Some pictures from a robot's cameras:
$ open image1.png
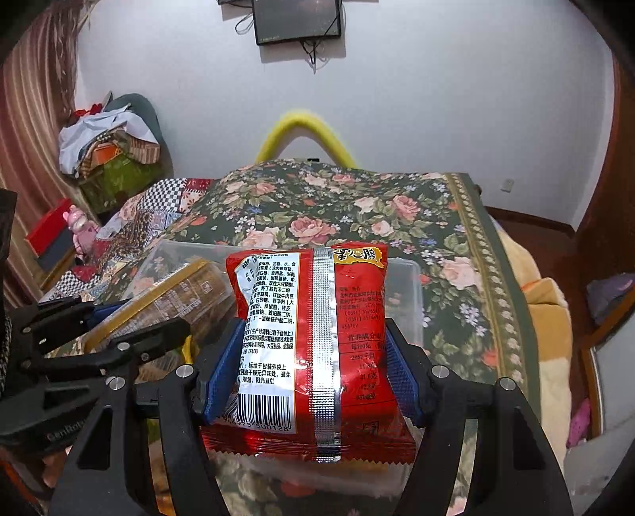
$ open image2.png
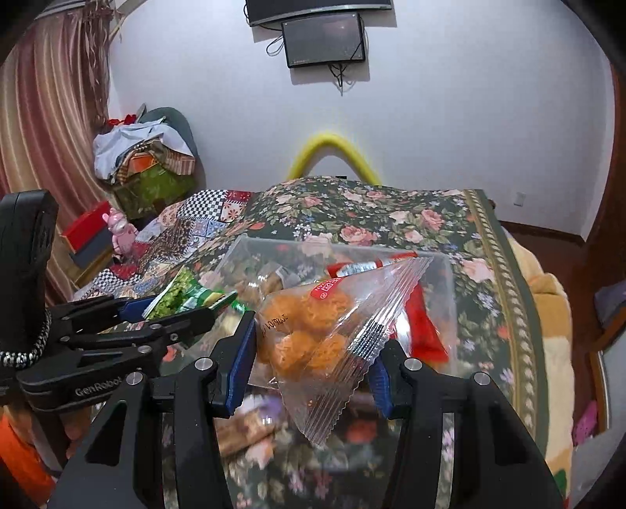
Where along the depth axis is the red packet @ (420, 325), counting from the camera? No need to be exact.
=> 164 millimetres.
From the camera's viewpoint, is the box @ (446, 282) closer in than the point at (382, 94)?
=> Yes.
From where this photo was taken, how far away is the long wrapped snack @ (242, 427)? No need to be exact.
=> 174 millimetres.
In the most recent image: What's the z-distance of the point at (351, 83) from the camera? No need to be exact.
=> 989 millimetres.
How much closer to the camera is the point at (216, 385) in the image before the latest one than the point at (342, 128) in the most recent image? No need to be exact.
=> 1106 millimetres.
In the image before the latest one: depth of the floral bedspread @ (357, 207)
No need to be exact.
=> 399 millimetres.
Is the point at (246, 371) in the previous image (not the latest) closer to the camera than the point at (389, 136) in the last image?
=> Yes.
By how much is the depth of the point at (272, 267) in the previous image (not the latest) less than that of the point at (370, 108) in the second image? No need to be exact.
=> 940 millimetres.
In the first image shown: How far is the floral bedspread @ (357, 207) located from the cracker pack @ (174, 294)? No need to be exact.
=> 327 millimetres.
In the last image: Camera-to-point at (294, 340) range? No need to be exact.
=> 98 millimetres.
